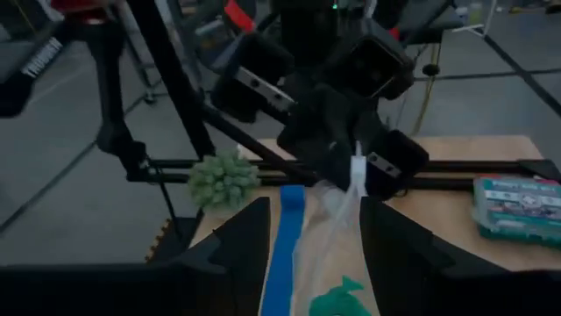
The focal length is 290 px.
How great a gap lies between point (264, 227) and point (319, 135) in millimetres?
128

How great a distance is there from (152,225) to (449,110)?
7.178 feet

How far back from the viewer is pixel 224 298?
0.056 meters

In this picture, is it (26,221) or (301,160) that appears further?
(26,221)

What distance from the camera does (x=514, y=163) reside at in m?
0.600

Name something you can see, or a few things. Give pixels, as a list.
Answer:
- teal bandage [337,298]
- clear plastic bag [337,220]

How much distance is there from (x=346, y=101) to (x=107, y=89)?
2.106 feet

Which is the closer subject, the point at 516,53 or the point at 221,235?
the point at 221,235

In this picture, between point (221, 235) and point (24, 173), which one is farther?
point (24, 173)

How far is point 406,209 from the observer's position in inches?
23.51

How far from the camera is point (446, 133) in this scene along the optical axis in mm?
1878

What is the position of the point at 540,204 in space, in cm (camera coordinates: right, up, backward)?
(45.0, -8.0, -48.8)

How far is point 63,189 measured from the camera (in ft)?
6.923

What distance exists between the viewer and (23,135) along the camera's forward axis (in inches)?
112.85

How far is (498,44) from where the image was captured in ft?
8.826

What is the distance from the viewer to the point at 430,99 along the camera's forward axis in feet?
7.222

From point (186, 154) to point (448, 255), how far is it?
2281 millimetres

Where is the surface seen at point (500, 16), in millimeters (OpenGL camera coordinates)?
(2465, 1622, -3167)
